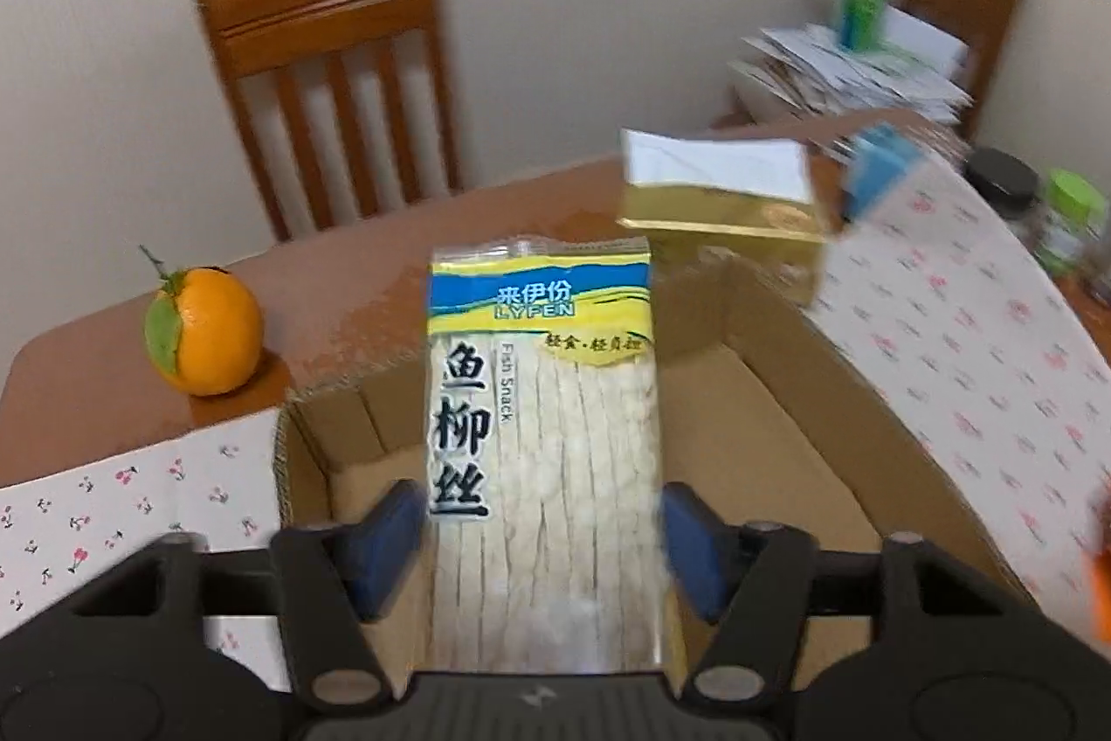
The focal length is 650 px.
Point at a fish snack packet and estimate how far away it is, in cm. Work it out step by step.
Location: (545, 418)
Edge pixels: (426, 452), (661, 460)
Size in the image = √((661 - 426)² + (460 - 452)²) = 235 px
True size ≈ 5.7 cm
Depth = focal length · true size / size in the image = 650 · 5.7 / 235 = 15.8 cm
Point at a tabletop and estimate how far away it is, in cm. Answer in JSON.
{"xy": [980, 365], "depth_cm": 35.5}
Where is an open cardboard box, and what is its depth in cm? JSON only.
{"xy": [790, 444], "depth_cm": 31.8}
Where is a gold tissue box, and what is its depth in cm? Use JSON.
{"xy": [730, 210], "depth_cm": 38.7}
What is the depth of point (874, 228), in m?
0.436
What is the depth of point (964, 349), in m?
0.366
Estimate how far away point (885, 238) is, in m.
0.433
